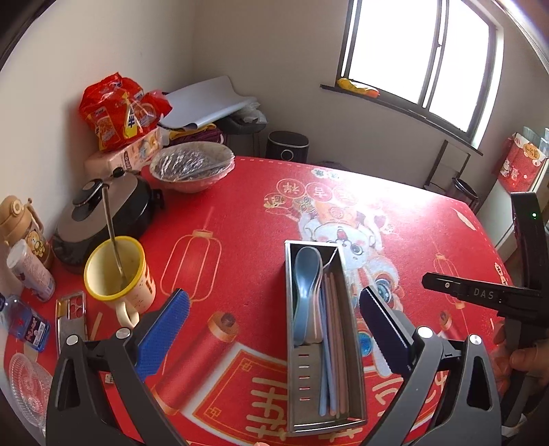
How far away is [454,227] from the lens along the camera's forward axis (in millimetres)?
501

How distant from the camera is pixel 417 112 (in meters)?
1.070

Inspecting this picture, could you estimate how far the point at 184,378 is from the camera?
204 mm

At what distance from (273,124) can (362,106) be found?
56.7 cm

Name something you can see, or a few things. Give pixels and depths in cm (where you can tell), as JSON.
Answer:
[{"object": "yellow-rimmed mug", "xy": [117, 274], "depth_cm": 24.9}, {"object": "red snack bag", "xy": [120, 106], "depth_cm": 36.6}, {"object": "metal utensil holder", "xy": [297, 377]}, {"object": "glass dish", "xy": [24, 388]}, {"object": "black pot", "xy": [100, 214], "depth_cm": 29.6}, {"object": "wrapped bowl", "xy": [191, 164], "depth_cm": 42.9}]

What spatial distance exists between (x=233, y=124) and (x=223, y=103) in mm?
130

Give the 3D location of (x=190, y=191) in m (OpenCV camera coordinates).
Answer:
(-0.186, -0.082, 0.447)

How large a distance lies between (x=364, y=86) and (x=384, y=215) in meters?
0.973

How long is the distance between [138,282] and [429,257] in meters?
0.567

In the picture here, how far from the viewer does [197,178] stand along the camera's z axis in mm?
394

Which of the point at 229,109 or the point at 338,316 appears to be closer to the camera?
the point at 338,316

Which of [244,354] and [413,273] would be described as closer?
[244,354]

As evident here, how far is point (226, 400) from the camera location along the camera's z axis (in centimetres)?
19.4

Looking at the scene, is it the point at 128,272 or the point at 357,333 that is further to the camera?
the point at 128,272

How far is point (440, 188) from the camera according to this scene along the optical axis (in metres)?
1.335

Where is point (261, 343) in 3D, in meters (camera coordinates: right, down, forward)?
(-0.015, 0.156, 0.256)

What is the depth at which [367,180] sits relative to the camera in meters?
0.602

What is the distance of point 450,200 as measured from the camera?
0.626 meters
